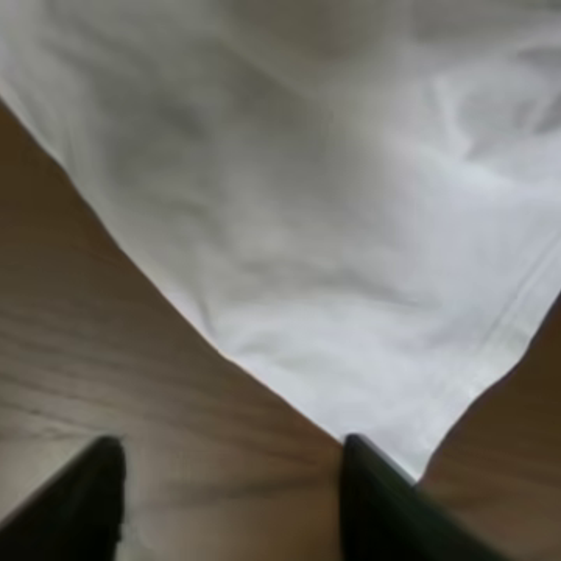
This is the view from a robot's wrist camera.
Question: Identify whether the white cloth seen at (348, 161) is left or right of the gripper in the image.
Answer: Right

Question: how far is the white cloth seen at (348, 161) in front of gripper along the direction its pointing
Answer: 13.5 cm

